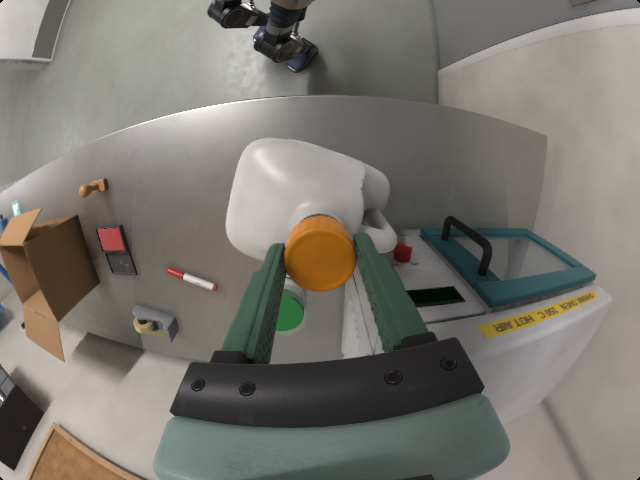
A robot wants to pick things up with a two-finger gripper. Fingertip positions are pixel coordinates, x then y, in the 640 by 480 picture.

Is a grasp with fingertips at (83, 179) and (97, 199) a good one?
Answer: Yes

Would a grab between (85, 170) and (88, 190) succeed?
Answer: No

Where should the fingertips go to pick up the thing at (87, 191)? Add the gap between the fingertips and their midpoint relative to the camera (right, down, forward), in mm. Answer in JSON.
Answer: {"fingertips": [[87, 179], [91, 199]], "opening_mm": 50, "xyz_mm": [-544, -120, 370]}

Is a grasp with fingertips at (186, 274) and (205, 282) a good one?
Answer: No

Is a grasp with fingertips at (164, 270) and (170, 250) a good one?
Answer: No

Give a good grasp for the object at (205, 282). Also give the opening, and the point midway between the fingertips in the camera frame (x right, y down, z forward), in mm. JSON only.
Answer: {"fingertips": [[187, 285], [194, 266]], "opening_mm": 65, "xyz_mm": [-307, 86, 508]}

